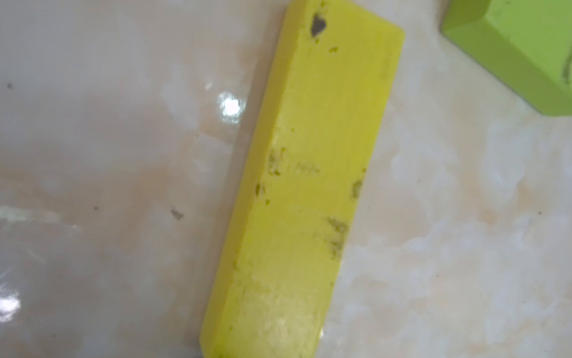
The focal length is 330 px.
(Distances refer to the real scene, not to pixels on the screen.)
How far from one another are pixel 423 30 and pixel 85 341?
12.6cm

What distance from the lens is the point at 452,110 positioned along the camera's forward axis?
119mm

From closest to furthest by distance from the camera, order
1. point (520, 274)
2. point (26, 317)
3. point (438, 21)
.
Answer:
point (26, 317), point (438, 21), point (520, 274)

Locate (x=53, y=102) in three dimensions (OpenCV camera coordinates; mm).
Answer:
(-52, -16, 68)

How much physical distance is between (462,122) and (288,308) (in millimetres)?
85

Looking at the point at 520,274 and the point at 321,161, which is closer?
the point at 321,161

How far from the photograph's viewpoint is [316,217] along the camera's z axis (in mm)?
83

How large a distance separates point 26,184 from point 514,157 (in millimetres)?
156

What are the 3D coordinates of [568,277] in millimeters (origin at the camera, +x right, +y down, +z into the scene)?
(119, 40, 158)

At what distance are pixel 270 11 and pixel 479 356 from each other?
0.142 metres

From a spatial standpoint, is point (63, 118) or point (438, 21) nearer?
point (63, 118)

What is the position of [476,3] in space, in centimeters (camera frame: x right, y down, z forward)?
(5.3, -4.6, 10.4)

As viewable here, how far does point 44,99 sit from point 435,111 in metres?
0.112

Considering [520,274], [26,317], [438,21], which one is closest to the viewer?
[26,317]

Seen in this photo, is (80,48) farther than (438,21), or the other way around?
(438,21)

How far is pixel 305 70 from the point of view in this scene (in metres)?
0.078

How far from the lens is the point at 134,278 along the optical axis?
0.079 m

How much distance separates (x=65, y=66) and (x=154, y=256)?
46 millimetres

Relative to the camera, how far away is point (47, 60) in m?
0.067

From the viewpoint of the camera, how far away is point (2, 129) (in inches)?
2.52

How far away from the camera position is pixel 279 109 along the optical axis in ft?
0.252

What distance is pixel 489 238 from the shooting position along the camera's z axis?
0.438 feet

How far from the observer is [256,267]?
0.077m
